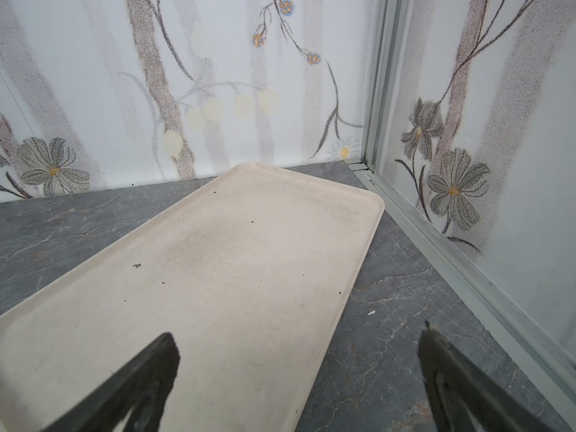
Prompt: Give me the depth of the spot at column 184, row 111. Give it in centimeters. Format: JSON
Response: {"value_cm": 43.6}

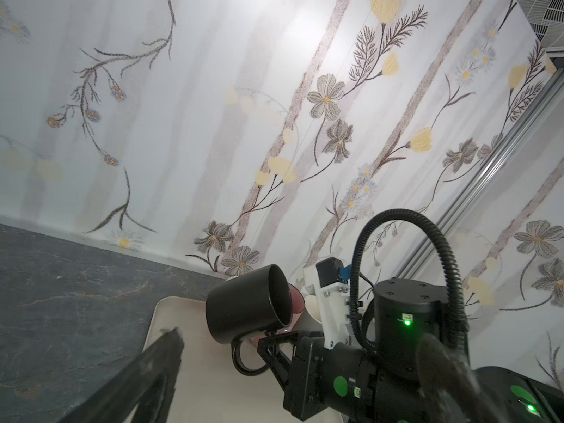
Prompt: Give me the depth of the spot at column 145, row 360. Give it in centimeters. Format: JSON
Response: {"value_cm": 8.4}

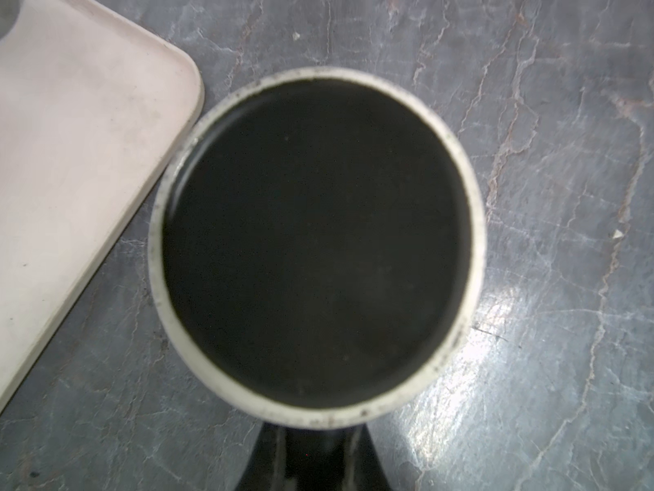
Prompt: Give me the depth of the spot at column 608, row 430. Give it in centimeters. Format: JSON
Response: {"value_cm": 14.7}

